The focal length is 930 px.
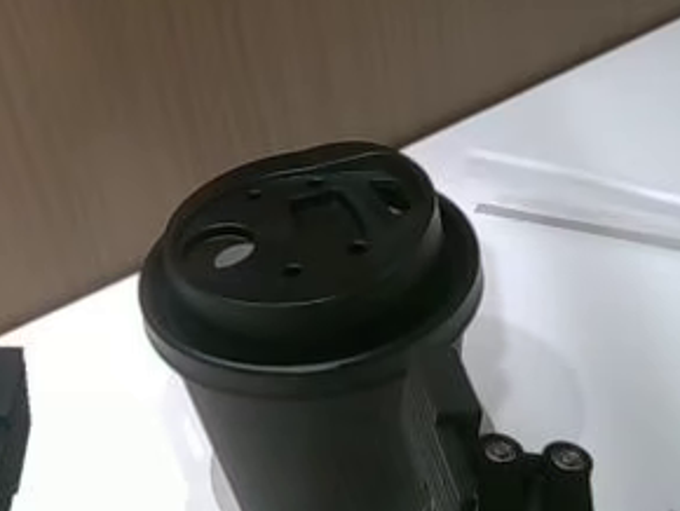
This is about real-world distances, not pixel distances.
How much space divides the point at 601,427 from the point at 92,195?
218mm

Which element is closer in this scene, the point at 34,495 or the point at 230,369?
the point at 230,369

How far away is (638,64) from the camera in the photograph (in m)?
0.520

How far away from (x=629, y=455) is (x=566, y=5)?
0.290 m

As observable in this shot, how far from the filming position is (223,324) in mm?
210

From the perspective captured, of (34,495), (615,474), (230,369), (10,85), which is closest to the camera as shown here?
(230,369)

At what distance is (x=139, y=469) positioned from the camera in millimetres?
322

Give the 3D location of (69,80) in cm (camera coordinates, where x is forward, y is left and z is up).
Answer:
(36.0, 10.9, 7.1)

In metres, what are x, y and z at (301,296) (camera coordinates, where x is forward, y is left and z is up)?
(0.204, 0.009, -0.009)

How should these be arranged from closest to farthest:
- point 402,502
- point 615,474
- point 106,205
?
point 402,502 < point 615,474 < point 106,205

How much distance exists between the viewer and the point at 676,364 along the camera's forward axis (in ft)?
1.078

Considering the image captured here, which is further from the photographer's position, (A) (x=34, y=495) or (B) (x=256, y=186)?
(A) (x=34, y=495)

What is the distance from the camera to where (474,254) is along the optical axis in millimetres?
229

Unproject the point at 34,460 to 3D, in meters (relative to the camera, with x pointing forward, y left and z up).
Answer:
(0.329, 0.111, -0.075)

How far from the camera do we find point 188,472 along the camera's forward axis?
1.049 ft

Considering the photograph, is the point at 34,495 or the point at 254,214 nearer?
the point at 254,214

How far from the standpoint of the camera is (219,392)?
0.721 ft

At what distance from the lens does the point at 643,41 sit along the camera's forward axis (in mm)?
544

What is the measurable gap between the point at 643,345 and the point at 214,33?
207 mm

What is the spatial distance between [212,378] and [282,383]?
0.017m

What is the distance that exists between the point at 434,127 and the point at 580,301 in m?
0.163

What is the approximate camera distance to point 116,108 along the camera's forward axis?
0.378 m

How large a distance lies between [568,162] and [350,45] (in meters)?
0.113
